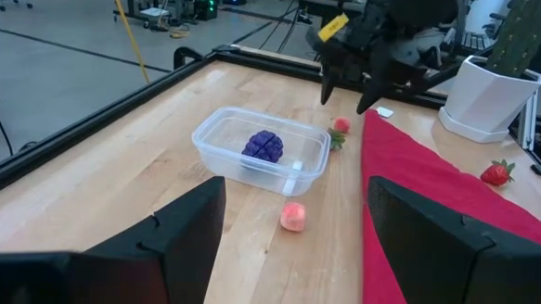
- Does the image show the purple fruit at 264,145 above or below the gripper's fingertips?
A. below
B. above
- B
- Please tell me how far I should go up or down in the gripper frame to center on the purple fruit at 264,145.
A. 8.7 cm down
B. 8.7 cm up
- A
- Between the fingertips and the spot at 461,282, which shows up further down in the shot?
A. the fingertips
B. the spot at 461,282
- B
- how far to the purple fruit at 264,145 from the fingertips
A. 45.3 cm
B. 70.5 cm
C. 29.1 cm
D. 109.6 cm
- C
